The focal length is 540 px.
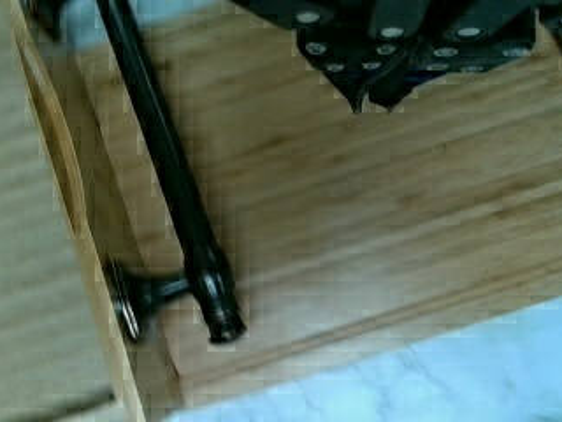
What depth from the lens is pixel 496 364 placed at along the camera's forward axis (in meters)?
0.375

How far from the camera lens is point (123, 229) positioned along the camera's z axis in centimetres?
37.7

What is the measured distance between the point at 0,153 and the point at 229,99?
0.179 meters

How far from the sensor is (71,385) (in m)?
0.378

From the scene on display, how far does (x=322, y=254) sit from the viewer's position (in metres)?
0.389

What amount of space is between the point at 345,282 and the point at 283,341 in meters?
0.060

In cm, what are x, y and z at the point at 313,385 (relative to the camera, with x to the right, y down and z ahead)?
(2.2, 12.1, 37.7)

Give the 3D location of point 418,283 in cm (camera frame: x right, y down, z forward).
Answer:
(9.6, 5.1, 38.4)

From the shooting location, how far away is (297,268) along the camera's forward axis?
0.388 meters

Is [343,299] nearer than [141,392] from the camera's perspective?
No

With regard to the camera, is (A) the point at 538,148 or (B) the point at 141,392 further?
(A) the point at 538,148

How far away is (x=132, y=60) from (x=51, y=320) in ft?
0.633

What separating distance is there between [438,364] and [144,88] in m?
0.271

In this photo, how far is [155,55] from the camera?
42.2cm

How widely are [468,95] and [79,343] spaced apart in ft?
1.098

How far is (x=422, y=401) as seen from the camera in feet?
1.221

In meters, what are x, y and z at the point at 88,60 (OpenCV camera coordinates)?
(-0.151, -0.118, 0.422)

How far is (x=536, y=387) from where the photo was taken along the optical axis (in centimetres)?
37.1

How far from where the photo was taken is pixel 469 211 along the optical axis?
1.284 ft

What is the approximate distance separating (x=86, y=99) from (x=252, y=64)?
0.129 meters
